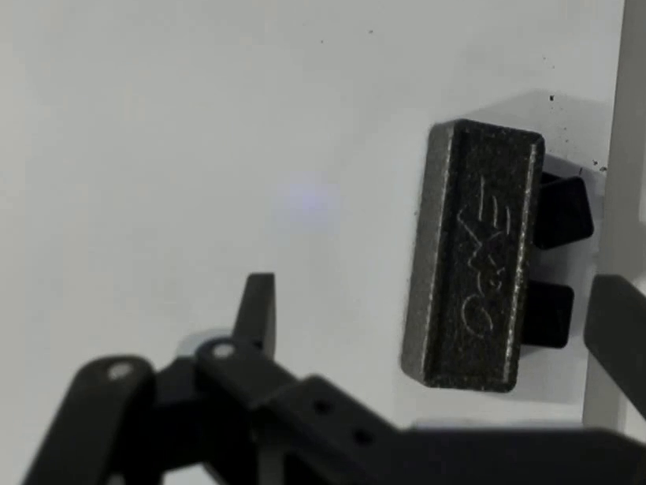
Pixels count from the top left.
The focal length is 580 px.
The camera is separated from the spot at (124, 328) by 26.6cm.
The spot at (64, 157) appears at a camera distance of 25.5cm.
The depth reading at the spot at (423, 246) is 28.3cm.
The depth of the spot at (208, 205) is 27.1cm.
